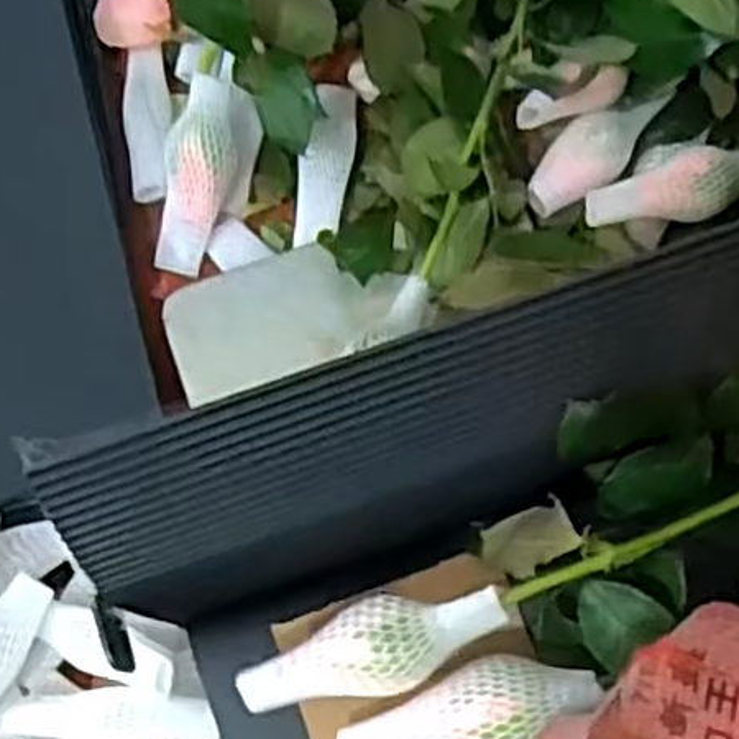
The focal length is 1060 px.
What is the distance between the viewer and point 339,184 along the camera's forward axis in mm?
527

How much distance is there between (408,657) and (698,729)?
0.287 ft

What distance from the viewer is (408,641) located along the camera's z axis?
0.30 meters

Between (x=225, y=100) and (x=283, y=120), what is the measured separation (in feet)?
0.12

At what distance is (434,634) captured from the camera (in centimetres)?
30.3

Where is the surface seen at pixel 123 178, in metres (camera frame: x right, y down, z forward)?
(-0.117, -0.089, 0.535)

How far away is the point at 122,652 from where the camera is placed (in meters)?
0.30

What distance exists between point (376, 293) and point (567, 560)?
0.725 ft

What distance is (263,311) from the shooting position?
1.630 ft

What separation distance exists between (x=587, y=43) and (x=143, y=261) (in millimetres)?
228

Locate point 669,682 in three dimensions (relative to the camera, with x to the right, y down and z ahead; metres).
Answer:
(0.077, 0.080, 0.262)

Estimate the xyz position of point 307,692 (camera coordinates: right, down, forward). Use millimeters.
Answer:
(-19, 97, 313)

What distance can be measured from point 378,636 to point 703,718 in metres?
0.10

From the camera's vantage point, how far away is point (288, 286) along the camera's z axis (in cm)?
50.1

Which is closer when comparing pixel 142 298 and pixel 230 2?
pixel 230 2

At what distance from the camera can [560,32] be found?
0.51 meters

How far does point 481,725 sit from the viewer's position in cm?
30.4

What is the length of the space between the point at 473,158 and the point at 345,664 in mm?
257

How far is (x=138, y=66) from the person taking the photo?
1.861ft
